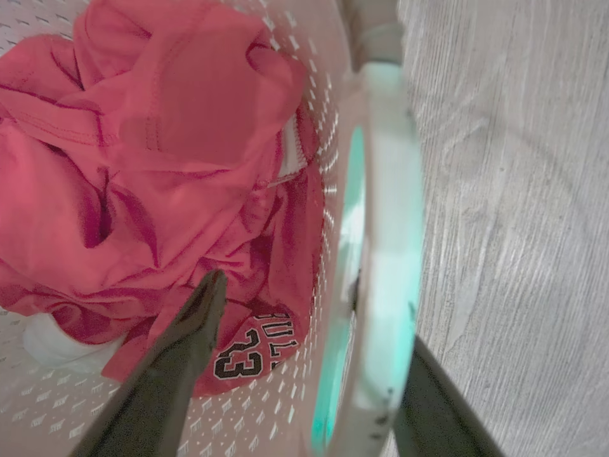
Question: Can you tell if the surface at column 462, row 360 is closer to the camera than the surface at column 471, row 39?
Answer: no

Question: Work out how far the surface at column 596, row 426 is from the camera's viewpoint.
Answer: The surface at column 596, row 426 sits about 232 mm away.

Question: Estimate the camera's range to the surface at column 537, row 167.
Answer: Its depth is about 211 mm.

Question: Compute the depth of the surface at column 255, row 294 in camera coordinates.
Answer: 195 mm.

